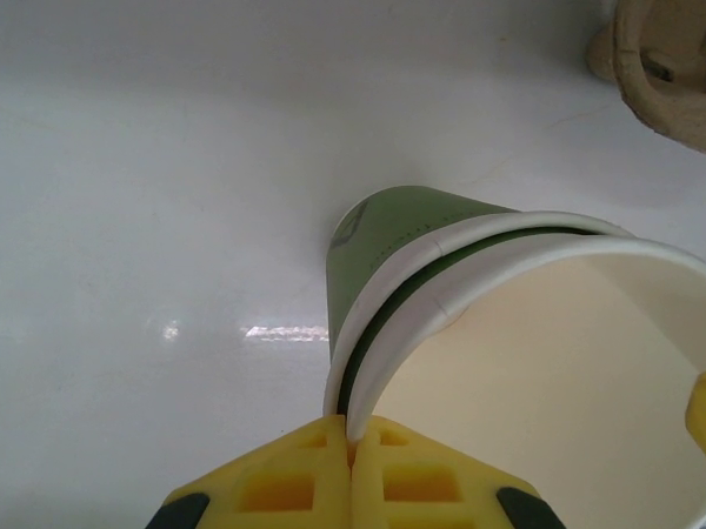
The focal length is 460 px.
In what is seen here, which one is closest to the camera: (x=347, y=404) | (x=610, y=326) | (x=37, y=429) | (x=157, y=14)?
(x=347, y=404)

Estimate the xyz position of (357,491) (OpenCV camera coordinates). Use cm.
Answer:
(0.1, 3.1, 6.3)

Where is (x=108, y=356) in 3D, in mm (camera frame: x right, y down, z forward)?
(-112, 42, 208)

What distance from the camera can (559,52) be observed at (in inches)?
7.95

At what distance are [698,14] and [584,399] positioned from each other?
186mm

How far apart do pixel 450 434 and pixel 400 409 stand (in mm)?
16

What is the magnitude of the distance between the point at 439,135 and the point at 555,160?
59 mm

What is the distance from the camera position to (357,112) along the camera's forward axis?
195 millimetres

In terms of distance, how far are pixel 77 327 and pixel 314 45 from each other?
0.159 m

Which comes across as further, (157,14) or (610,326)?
(157,14)

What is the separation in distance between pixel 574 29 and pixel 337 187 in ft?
0.403

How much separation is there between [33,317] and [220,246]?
0.087 m

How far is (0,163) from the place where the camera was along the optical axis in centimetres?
17.8

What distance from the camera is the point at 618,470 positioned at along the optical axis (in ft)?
0.368

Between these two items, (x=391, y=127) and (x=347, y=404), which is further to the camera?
(x=391, y=127)

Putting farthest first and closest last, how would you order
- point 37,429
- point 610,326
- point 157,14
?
point 37,429 > point 157,14 > point 610,326

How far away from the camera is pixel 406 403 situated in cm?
12.7

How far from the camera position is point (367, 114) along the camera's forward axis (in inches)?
7.73

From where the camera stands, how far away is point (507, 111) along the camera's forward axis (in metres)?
0.206

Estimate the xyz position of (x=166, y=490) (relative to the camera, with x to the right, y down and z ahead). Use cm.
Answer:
(-9.7, 11.7, 23.5)

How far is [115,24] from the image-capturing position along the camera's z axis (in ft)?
0.562

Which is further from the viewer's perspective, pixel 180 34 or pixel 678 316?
pixel 180 34

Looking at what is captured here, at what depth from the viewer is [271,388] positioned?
22.7 centimetres
